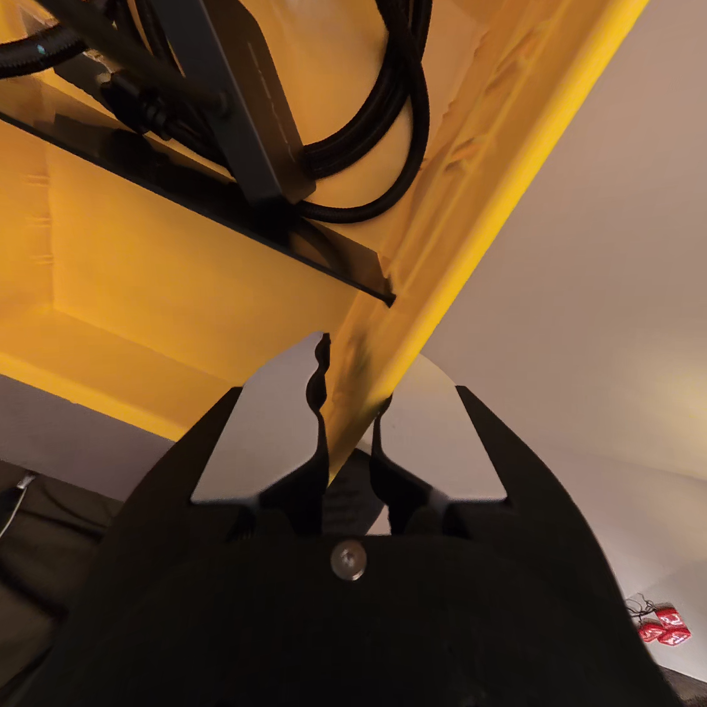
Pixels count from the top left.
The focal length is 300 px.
From the camera's point of view, is the surface at x=186, y=340 more than 20 in away?
No.
Please estimate how far the surface at x=499, y=115 lies from the surface at x=50, y=22.
Approx. 8.0 in.
Tell which is farther away: the surface at x=50, y=22 or the surface at x=499, y=115.
The surface at x=50, y=22.
